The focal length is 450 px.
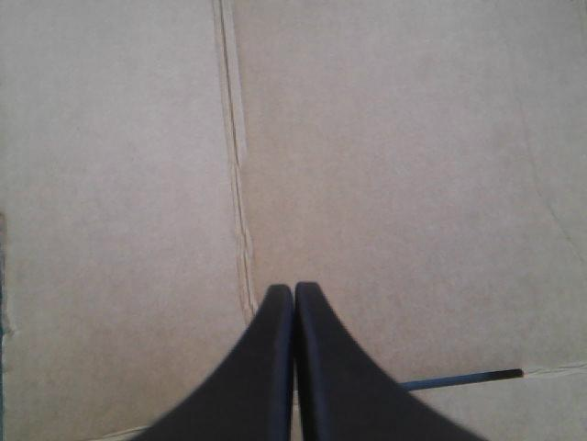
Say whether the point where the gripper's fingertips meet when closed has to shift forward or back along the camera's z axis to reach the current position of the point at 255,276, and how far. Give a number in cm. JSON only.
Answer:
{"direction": "forward", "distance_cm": 11.2}

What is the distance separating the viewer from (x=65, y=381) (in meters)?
0.210

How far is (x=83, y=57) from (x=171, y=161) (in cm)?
8.4

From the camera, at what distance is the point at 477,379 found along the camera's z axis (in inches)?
8.75

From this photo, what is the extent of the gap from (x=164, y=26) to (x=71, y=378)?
199 millimetres

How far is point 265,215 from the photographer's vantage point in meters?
0.240

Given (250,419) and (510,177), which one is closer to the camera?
(250,419)

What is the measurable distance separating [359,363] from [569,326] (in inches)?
8.10

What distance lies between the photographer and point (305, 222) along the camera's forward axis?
0.244 metres

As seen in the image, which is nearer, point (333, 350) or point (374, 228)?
point (333, 350)

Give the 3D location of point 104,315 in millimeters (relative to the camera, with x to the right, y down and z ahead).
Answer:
(-90, 57, 221)

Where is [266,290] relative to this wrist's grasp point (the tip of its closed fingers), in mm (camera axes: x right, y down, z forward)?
(-13, 15, 109)

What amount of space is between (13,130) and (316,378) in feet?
0.797

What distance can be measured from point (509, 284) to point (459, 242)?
0.033 metres

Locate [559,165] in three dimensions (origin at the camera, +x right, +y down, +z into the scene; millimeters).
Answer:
(156, -18, 264)

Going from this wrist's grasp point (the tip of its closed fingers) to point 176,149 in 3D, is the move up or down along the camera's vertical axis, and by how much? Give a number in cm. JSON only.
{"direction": "up", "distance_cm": 5.8}

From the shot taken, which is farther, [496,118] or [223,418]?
[496,118]

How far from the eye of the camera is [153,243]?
9.24 inches

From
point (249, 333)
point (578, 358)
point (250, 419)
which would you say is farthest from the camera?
point (578, 358)

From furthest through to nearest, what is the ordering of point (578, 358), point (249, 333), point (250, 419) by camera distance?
point (578, 358), point (249, 333), point (250, 419)

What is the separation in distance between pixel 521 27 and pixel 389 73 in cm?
9.8

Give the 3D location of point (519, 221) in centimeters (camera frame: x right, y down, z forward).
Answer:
(12.7, 1.3, 25.2)

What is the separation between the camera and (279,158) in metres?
0.254

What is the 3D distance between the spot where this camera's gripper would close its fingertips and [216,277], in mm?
118

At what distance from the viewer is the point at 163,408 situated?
0.209 m

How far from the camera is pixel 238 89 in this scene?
0.869ft

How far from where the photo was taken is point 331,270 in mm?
236
